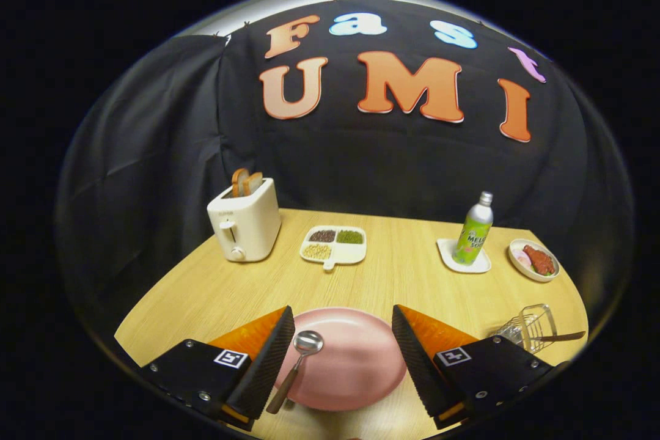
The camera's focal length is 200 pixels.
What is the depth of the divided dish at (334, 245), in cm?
50.6
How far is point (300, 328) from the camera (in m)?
0.278
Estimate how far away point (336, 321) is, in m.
0.298
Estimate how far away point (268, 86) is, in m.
0.556
